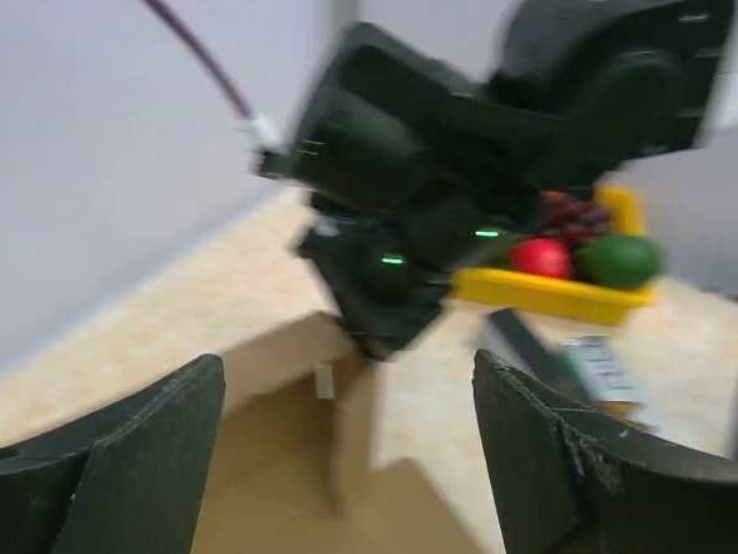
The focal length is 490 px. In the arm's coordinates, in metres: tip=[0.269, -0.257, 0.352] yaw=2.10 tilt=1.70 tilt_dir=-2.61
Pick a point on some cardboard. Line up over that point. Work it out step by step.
Cardboard: pixel (302, 523)
Where the gripper would land: below the image
Gap right in the image ≈ -0.057 m
Gap up in the image ≈ 0.094 m
Image right, in the arm's axes = (cos(yaw), sin(yaw)) = (cos(2.10), sin(2.10)) = (-0.505, 0.863)
Image up, in the arm's axes = (-sin(yaw), cos(yaw)) = (-0.863, -0.505)
Move = gap right · image right + gap up · image up = -0.057 · (-0.505, 0.863) + 0.094 · (-0.863, -0.505) = (-0.052, -0.097) m
Target = tip + move = (0.269, -0.257) + (-0.052, -0.097) = (0.217, -0.354) m
Length of the move = √((-0.052)² + (-0.097)²) = 0.110 m
Lined up before moving (within 0.02 m)? 0.110 ≥ 0.02, so no
